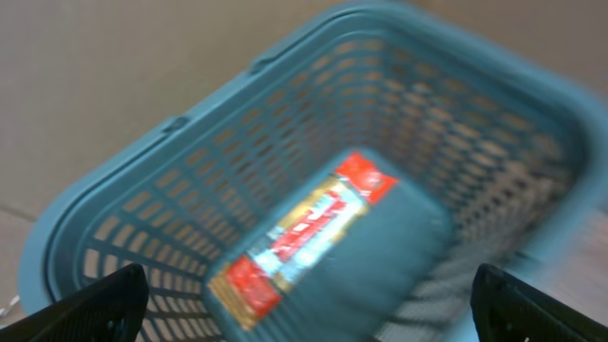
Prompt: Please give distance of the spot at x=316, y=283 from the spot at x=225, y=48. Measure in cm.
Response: That's roughly 34.3 cm.

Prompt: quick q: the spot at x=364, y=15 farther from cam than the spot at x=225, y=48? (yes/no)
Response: No

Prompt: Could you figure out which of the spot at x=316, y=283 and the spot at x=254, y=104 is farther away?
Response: I think the spot at x=316, y=283.

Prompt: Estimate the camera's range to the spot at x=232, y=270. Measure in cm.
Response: 44.6 cm from the camera.

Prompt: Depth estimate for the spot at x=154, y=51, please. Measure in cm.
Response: Around 34.6 cm.

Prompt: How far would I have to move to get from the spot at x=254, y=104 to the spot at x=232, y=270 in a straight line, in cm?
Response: 25.2 cm

